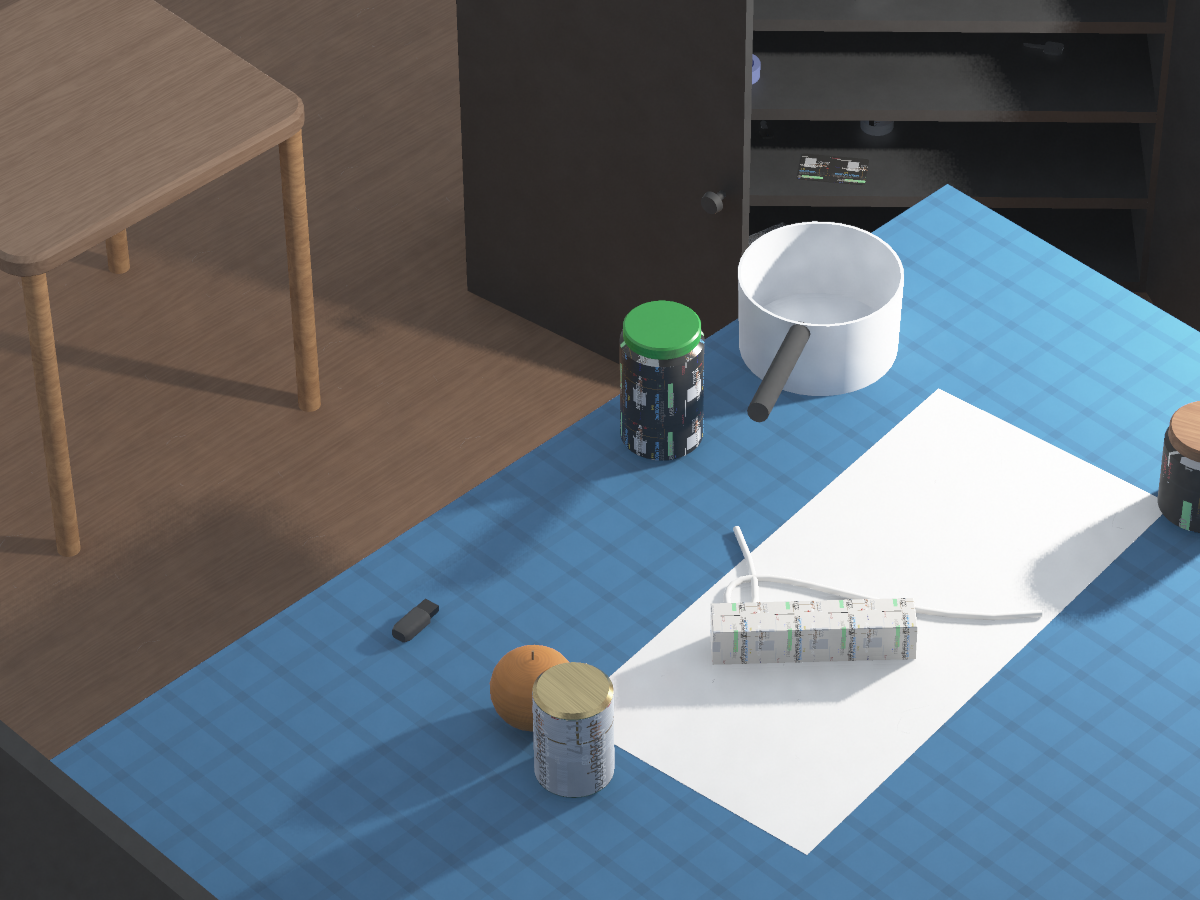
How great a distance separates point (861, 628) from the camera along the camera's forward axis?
3853mm

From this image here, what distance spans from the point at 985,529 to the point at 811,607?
0.240m

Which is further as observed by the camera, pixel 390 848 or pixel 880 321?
pixel 880 321

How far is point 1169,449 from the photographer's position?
13.031ft

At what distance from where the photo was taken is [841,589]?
3945 millimetres

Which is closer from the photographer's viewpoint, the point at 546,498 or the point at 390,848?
the point at 390,848

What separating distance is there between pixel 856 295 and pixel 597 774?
76.0cm

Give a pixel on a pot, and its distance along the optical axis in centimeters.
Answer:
[817,311], 426.6 centimeters

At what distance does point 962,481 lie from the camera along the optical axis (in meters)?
4.071

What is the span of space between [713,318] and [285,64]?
3.098 ft

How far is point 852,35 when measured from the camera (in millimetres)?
5173

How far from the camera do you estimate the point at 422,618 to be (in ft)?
12.828

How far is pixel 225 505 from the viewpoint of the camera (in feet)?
16.233

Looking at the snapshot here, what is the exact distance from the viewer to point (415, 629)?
3.903m

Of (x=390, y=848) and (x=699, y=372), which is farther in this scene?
(x=699, y=372)

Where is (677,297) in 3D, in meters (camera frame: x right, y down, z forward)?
(0.095, -0.187, 4.992)

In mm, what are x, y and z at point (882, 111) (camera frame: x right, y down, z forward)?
(351, -420, 5057)

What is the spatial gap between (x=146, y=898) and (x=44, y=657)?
4.595 feet
